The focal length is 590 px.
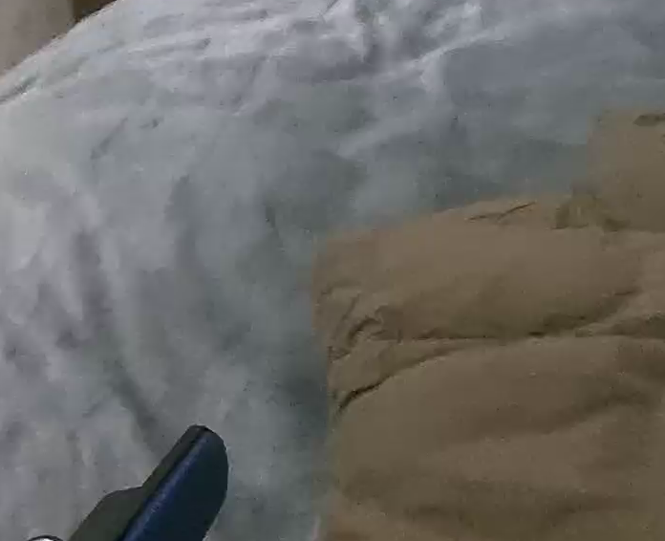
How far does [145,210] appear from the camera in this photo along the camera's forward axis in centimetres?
51.1

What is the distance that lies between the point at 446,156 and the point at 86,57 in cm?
60.7

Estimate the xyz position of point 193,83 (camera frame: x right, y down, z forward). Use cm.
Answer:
(-17.4, -22.1, 67.5)

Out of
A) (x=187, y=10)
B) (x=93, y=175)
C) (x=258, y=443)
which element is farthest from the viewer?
(x=187, y=10)

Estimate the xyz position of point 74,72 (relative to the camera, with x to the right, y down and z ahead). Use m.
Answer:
(-0.392, -0.282, 0.778)

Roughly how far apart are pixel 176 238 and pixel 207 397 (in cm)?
15.9

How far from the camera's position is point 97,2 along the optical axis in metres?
1.78

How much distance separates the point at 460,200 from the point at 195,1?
0.71 meters

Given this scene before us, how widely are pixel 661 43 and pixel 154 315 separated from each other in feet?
2.41

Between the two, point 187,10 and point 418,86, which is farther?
point 187,10

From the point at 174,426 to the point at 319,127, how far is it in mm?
335

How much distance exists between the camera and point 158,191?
52.8cm

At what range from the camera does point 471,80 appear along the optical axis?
0.63 meters

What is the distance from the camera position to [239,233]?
1.554 feet

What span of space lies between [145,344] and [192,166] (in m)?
0.20

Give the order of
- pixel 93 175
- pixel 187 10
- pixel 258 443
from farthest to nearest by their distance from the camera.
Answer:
pixel 187 10, pixel 93 175, pixel 258 443

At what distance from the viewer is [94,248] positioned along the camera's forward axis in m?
0.48

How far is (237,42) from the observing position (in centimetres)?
75.5

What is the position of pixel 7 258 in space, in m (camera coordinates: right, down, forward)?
(-0.314, -0.011, 0.503)

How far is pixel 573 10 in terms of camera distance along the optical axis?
78.7cm

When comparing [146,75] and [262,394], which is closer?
[262,394]

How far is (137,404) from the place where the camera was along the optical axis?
0.37 m
